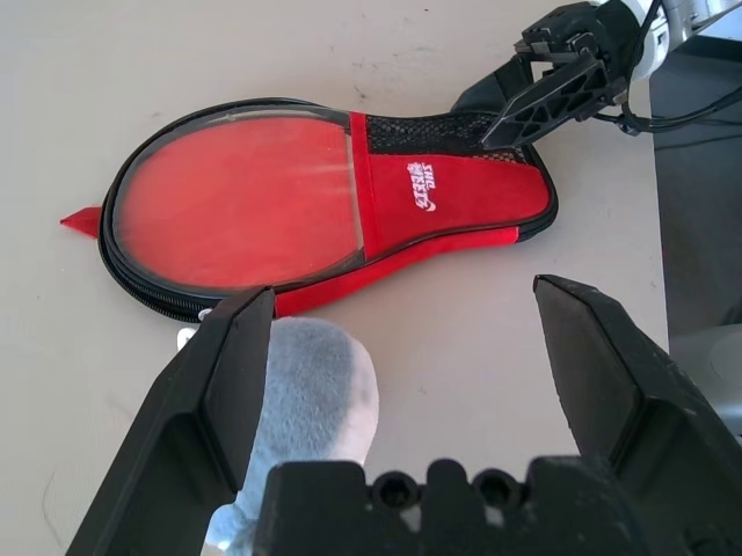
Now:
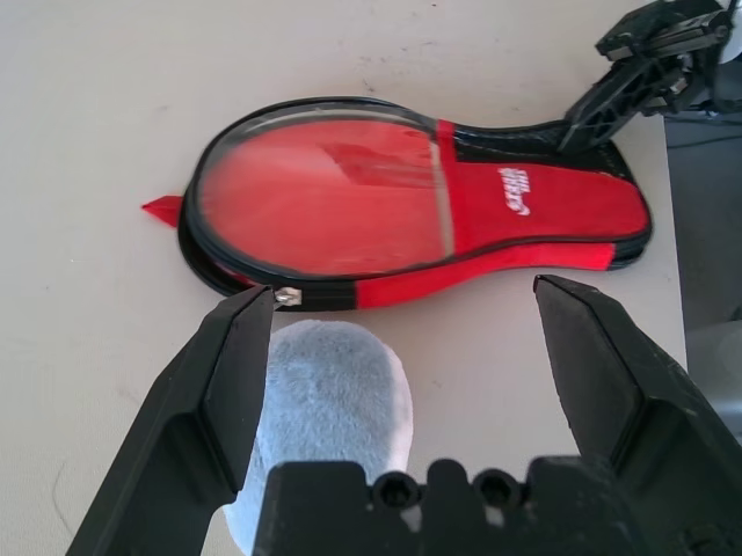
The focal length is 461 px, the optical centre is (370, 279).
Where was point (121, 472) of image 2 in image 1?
on the gripper
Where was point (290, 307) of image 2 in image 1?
hidden
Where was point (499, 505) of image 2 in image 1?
on the gripper
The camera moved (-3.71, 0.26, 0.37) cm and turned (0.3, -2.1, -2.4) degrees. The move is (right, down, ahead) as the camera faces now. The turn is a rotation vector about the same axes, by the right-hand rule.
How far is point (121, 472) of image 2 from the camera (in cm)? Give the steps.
In image 1: it moves with the camera, so can't triangulate
Depth ≈ 6.7 cm
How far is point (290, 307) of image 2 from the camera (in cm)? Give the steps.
In image 1: hidden, so can't triangulate
Depth ≈ 26.3 cm
